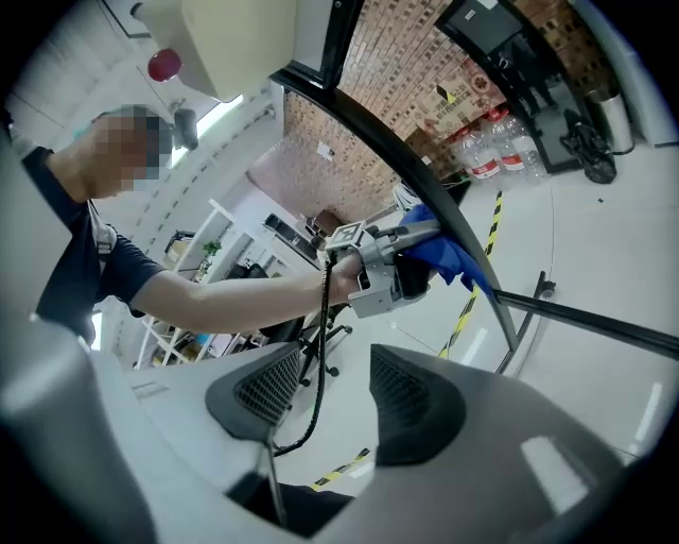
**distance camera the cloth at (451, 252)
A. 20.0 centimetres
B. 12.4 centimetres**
A.

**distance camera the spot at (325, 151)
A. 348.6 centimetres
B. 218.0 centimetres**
B.

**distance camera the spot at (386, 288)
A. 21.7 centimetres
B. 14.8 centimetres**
A.

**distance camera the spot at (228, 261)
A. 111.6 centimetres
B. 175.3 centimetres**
B.

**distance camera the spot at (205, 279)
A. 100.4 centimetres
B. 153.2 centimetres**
B.

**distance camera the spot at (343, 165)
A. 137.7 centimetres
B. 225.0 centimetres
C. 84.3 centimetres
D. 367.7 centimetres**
B.

